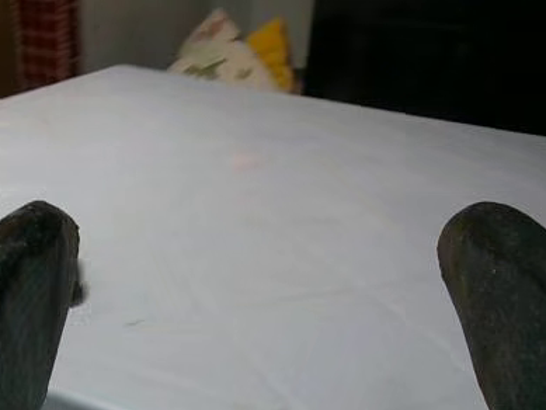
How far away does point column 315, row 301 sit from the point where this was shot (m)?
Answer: 0.396 meters.
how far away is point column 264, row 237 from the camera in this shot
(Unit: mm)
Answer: 476 millimeters.
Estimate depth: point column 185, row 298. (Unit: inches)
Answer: 14.9 inches.
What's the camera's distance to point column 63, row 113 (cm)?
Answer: 78.2 centimeters.
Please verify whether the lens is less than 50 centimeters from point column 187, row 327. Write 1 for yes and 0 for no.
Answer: 1
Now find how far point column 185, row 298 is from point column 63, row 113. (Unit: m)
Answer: 0.507 meters.
